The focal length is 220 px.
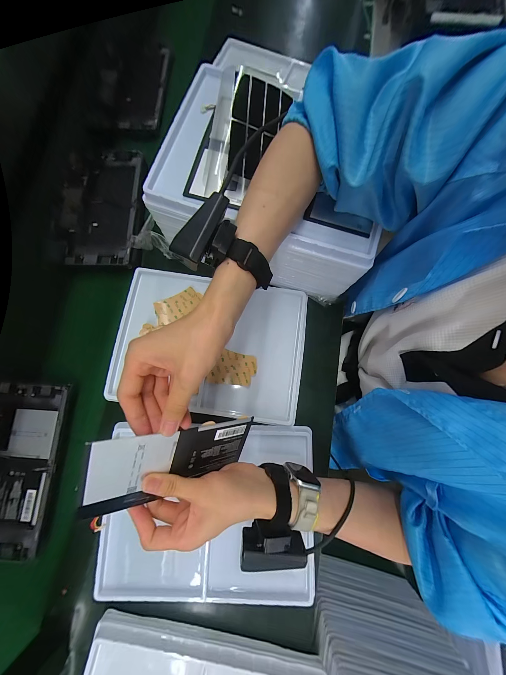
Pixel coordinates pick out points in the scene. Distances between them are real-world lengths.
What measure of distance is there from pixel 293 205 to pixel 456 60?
5.68 inches

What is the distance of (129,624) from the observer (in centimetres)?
31.9

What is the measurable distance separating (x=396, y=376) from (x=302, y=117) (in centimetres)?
29.9

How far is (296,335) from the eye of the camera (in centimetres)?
42.2

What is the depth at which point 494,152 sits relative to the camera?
0.534 feet

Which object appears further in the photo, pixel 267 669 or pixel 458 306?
pixel 267 669

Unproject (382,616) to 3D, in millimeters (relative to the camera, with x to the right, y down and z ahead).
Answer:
(247, 531, 422)

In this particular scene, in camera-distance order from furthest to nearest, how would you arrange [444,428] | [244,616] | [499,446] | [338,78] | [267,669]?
[244,616]
[267,669]
[338,78]
[444,428]
[499,446]

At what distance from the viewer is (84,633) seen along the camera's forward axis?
0.332 metres

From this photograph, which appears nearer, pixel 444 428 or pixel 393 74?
pixel 444 428

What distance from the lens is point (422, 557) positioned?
0.787 ft

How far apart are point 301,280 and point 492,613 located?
406 millimetres

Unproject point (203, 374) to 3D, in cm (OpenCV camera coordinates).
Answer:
(-4.5, 3.3, 19.7)

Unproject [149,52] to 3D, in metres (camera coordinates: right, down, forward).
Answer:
(-0.303, -0.832, 0.647)

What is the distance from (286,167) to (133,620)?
24.90 inches

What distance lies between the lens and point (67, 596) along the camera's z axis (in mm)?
332

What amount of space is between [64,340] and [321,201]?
487mm

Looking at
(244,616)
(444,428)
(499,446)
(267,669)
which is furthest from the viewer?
(244,616)

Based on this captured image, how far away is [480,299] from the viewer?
17.2cm

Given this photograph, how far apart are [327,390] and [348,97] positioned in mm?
377

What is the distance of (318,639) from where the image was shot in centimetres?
37.6

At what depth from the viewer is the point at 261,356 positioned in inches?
16.23

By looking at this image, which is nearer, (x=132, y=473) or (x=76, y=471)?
(x=132, y=473)
